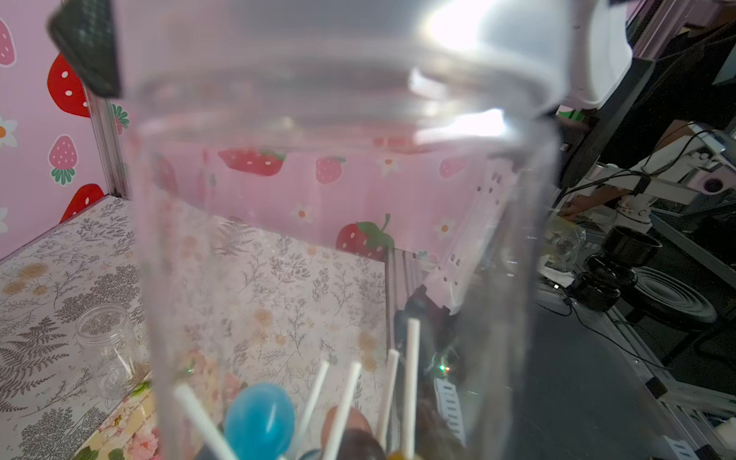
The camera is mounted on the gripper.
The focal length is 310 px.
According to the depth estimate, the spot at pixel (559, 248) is 913mm from the camera.
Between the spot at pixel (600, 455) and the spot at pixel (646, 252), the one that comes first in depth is the spot at pixel (600, 455).
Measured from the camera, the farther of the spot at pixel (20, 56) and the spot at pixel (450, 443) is the spot at pixel (20, 56).
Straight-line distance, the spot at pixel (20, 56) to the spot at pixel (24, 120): 101mm.
